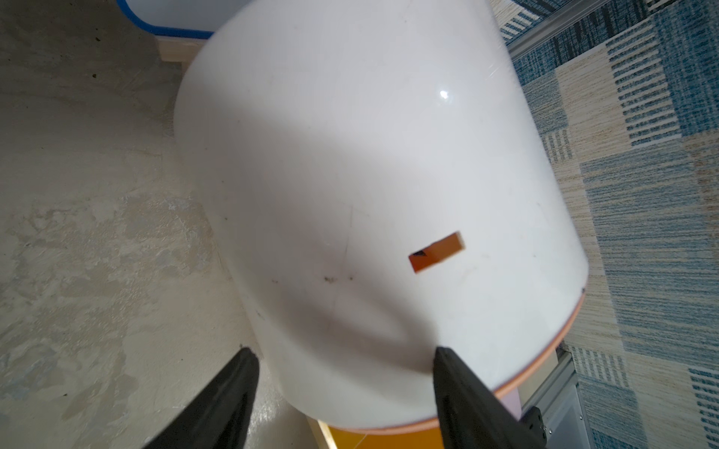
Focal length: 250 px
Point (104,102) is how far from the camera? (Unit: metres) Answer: Point (104,102) sits about 0.233 m away.
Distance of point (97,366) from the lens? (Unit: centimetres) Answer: Point (97,366) sits about 21.0 cm away.
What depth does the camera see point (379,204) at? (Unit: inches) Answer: It's about 3.5 in away.
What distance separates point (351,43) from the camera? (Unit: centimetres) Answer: Estimated at 8.7 cm.
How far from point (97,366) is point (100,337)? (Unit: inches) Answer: 0.9 in or so.
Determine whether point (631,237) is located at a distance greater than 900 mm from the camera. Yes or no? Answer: no
